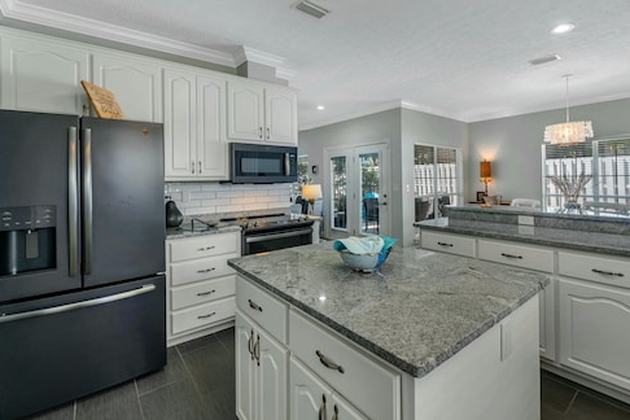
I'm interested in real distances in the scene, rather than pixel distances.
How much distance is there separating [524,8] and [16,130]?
3.41 meters

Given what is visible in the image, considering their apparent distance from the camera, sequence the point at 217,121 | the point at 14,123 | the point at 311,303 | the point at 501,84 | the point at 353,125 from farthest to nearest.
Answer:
the point at 353,125 > the point at 501,84 > the point at 217,121 > the point at 14,123 > the point at 311,303

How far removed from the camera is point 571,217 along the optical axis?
2.13m

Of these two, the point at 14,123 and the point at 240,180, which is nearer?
the point at 14,123

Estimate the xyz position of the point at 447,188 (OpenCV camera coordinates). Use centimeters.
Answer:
(266, -44, 584)

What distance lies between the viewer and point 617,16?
2118 mm

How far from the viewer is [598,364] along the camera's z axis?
1.73 metres

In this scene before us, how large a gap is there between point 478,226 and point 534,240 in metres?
0.61

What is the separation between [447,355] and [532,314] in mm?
665

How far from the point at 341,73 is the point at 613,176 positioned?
4615 millimetres

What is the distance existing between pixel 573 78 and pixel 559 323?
11.3ft

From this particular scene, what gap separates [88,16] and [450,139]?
5.54m

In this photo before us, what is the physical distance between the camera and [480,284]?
1206mm

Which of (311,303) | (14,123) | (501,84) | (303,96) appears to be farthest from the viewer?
(303,96)

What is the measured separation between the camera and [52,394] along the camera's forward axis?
2044 mm

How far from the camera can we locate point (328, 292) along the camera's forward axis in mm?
1196

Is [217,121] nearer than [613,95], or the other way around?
[217,121]

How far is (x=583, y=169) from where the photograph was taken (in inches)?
184

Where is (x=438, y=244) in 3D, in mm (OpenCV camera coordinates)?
(1081, 286, 2574)

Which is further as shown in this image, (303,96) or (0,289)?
(303,96)

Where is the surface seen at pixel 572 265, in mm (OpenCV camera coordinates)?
(1615, 341, 1781)

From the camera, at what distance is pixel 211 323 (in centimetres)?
285

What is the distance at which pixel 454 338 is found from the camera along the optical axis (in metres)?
0.82
